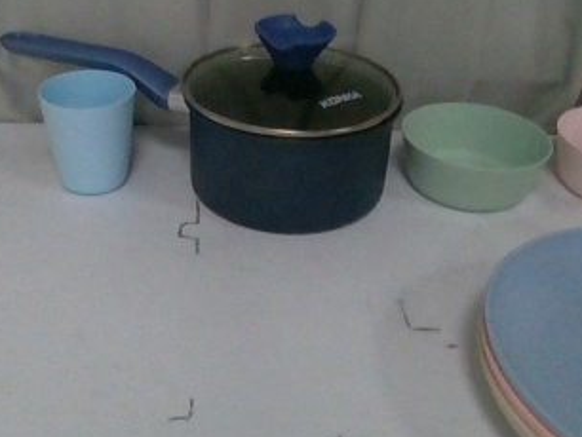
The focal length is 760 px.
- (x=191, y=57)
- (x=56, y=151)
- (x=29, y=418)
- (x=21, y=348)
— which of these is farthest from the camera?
(x=191, y=57)

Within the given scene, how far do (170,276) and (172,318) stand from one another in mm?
44

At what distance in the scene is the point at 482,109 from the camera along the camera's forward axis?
0.673 m

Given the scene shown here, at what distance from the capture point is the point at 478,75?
68.6 cm

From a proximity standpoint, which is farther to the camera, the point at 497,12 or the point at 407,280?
the point at 497,12

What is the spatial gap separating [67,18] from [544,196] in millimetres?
421

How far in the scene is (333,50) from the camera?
62.2 centimetres

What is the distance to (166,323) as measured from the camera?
1.602 feet

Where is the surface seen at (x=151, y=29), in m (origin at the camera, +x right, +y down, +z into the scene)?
(-0.118, -0.159, 0.624)

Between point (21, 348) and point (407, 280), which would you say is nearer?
point (21, 348)

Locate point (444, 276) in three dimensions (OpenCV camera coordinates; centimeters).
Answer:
(10.5, 4.0, 54.9)

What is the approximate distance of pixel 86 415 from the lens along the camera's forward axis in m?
0.420

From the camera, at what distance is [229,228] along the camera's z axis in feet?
1.905

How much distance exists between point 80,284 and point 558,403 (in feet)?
0.997

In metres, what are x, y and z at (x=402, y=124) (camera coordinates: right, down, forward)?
(0.092, -0.079, 0.649)

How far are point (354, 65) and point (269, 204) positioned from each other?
136 millimetres

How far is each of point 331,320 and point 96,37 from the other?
12.38 inches

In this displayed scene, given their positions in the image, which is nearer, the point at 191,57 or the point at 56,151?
the point at 56,151

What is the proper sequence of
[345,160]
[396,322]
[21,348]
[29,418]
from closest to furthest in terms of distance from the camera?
[29,418], [21,348], [396,322], [345,160]

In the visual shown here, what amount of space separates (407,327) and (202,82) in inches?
9.37

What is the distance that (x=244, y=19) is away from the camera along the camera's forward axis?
0.627 metres

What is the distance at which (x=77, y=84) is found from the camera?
60.0 centimetres

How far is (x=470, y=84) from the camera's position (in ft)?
2.244
